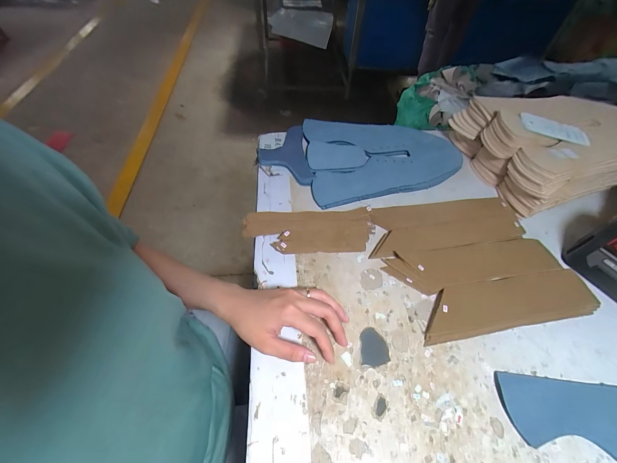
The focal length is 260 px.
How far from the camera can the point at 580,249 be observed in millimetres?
371

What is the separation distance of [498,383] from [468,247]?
0.169 metres

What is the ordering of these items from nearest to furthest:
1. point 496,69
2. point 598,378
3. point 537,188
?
point 598,378 → point 537,188 → point 496,69

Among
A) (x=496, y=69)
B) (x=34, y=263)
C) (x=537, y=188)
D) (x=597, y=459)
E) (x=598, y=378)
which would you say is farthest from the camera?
(x=496, y=69)

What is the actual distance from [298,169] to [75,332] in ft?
1.264

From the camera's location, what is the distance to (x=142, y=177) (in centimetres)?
171.2

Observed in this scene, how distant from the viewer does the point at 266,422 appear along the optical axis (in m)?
0.270

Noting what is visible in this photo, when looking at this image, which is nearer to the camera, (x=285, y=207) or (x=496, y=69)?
(x=285, y=207)

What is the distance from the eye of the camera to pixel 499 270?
367 mm

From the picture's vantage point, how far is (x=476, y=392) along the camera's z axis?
29.5cm

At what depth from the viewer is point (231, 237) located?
58.61 inches

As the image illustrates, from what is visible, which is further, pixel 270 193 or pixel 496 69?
pixel 496 69

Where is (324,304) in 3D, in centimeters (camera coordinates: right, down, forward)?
(1.8, 8.4, 30.6)

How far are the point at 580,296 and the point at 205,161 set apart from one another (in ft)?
5.985

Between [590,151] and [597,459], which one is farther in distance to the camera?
[590,151]

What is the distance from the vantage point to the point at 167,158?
1787 mm

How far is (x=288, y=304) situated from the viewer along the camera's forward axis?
28.5 cm

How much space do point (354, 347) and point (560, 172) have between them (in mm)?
386

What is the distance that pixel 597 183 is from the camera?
43.3 cm

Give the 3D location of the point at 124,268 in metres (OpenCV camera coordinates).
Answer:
(-0.147, 0.029, 0.211)

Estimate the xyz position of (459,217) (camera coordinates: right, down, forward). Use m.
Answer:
(0.235, -0.022, 0.412)

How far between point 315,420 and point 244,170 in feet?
5.121

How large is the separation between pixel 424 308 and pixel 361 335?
9.3 centimetres
